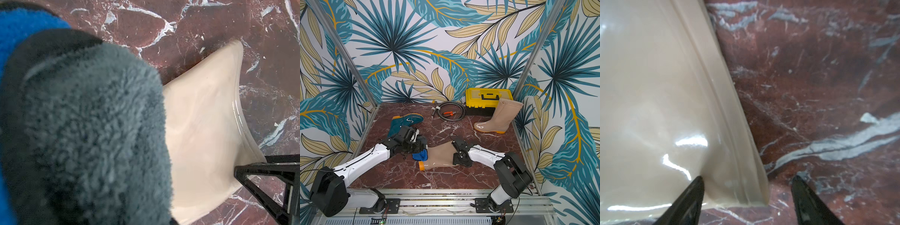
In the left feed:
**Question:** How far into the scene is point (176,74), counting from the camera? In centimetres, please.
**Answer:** about 24.7 centimetres

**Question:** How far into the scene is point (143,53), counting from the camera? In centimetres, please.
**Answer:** about 22.3 centimetres

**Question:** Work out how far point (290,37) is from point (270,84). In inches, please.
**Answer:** about 3.6 inches

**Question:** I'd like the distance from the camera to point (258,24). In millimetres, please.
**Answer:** about 324 millimetres

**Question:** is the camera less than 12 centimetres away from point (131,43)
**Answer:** no

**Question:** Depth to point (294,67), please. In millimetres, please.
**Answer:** about 375 millimetres

